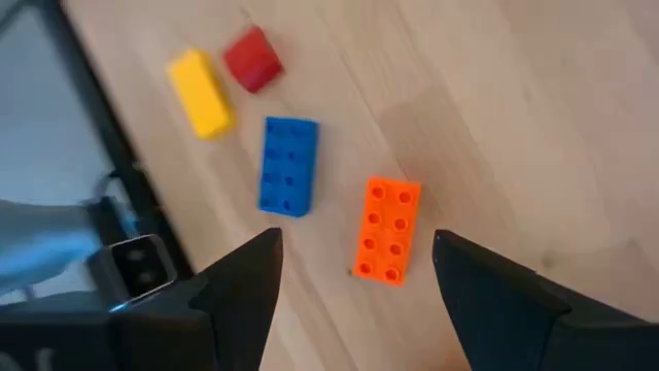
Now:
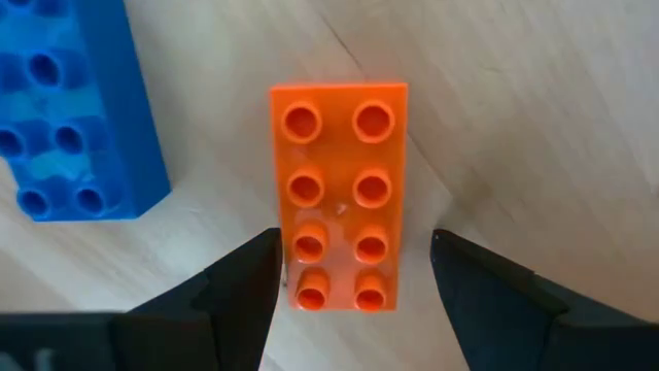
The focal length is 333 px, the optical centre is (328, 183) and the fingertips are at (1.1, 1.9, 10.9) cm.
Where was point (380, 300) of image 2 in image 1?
[395, 276]
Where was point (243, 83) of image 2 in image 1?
[358, 173]
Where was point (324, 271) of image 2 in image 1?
[373, 256]
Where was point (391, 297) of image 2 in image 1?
[401, 276]
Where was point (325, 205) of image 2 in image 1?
[380, 227]
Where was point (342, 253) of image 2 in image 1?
[382, 249]
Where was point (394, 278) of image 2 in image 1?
[403, 266]
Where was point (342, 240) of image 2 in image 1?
[384, 243]
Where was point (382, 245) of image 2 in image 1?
[400, 249]
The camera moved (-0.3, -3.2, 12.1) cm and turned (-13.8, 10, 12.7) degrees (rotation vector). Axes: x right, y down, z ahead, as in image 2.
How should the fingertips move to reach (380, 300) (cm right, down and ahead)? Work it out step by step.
Match in image 1: (395, 276)
Lens distortion: small
Corrected for the turn = (395, 276) rotated by (13.8, -10, -12.7) degrees = (344, 183)
Shift in y = 183 - 300 = -117 px
Pixels from centre = 183 - 183 = 0 px
Depth = (focal length * move down - pixels from centre * move ahead) / shift = (333 * (-3.2) - 0 * 12.1) / (-117) = (-1065.6 - 0) / (-117) = -1065.6 / (-117) = 9.1 cm
Right of the camera = (x - centre x) * depth / focal length = (380 - 328) * 9.1 / 333 = 1.4 cm
Down from the camera = (y - centre y) * depth / focal length = (300 - 183) * 9.1 / 333 = 3.2 cm
From the fingertips = (right, down, depth) - fingertips = (1.4, 3.2, 9.1) - (1.1, 1.9, 10.9) = (0.3, 1.3, -1.8) cm
If I closed now, would that point be between the fingertips? yes
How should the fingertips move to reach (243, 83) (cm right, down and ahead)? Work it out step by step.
Match in image 1: (358, 173)
Lens distortion: too large to triangulate
Depth by eye: about 9.1 cm
Right of the camera = (x - centre x) * depth / focal length = (243 - 328) * 9.1 / 333 = -2.3 cm
Down from the camera = (y - centre y) * depth / focal length = (83 - 183) * 9.1 / 333 = -2.7 cm
From the fingertips = (right, down, depth) - fingertips = (-2.3, -2.7, 9.1) - (1.1, 1.9, 10.9) = (-3.4, -4.6, -1.8) cm
If I closed now, would that point be between the fingertips? no
